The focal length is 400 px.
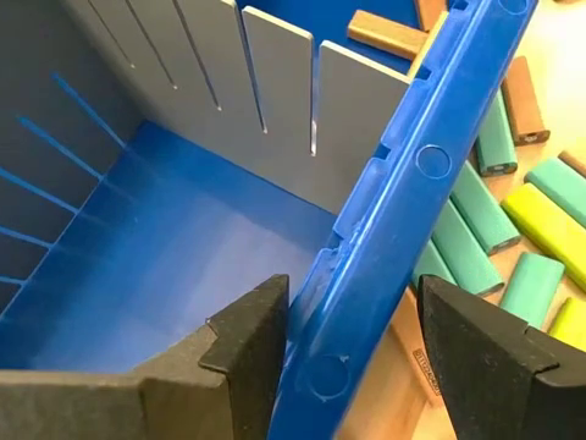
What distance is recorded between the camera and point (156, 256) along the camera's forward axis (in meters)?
0.27

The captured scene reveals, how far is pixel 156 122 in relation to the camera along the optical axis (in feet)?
0.97

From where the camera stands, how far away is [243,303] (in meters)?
0.08

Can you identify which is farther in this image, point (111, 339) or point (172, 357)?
point (111, 339)

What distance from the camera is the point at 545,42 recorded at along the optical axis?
310 mm

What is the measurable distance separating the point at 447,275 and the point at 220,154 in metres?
0.17

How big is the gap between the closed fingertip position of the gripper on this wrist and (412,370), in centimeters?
16.4

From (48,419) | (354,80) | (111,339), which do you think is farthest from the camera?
(111,339)

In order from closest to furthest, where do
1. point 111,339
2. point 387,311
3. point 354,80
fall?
point 387,311 < point 354,80 < point 111,339

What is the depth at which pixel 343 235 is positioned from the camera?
105mm

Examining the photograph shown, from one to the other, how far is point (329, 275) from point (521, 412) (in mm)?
52

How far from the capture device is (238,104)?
0.666 feet

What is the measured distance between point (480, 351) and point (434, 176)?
45mm

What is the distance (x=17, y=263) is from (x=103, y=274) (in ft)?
0.17

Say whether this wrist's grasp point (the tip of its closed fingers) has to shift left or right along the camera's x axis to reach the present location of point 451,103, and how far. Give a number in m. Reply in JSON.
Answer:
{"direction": "right", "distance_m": 0.026}

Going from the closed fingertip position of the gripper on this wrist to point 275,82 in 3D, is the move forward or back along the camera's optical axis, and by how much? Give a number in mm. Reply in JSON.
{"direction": "forward", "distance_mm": 61}

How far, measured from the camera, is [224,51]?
17.5cm

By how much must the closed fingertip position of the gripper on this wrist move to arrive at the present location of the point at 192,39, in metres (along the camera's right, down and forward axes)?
(-0.062, -0.102, 0.075)

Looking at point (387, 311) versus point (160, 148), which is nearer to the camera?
point (387, 311)

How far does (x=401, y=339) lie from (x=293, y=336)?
0.17 meters

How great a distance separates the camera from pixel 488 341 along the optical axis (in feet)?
0.22

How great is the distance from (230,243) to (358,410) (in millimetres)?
134

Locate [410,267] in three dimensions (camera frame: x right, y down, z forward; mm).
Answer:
(29, 12, 95)

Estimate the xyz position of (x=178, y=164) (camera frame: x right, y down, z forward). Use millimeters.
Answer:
(-81, -40, 287)

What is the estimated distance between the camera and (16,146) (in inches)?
8.99

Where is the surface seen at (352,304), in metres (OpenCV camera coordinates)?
(0.014, 0.020, 0.093)

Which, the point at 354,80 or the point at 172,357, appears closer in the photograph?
the point at 172,357
